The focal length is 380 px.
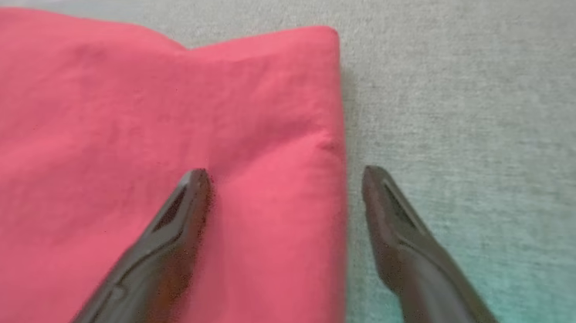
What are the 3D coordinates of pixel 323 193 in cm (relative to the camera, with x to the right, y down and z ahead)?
(0.9, 0.8, 9.6)

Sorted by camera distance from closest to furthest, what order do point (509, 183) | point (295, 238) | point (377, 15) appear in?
1. point (295, 238)
2. point (509, 183)
3. point (377, 15)

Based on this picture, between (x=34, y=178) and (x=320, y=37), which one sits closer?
(x=34, y=178)

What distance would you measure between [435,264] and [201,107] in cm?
7.5

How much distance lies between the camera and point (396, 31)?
170 millimetres

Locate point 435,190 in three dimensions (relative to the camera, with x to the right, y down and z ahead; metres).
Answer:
(0.044, 0.009, 0.114)

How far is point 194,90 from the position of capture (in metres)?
0.114

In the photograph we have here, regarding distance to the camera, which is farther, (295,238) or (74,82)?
(74,82)

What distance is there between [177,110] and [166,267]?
0.052 meters

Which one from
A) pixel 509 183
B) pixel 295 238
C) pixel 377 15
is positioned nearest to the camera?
pixel 295 238

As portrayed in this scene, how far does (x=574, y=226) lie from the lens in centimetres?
10.0

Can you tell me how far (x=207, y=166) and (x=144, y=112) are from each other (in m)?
0.026

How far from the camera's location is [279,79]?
11.4 centimetres

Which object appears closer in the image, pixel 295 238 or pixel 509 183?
pixel 295 238

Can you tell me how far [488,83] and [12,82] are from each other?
0.162 m

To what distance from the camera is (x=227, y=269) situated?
0.090m

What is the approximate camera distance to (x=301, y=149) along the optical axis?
0.338 feet

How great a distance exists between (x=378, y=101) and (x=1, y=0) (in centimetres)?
163.4

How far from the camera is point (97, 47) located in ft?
0.390

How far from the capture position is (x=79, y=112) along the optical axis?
4.37 inches

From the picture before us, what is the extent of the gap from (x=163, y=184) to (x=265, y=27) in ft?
0.393

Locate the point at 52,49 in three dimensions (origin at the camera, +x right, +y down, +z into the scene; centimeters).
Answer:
(-7.7, -3.7, 12.1)

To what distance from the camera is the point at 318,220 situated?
0.304 feet
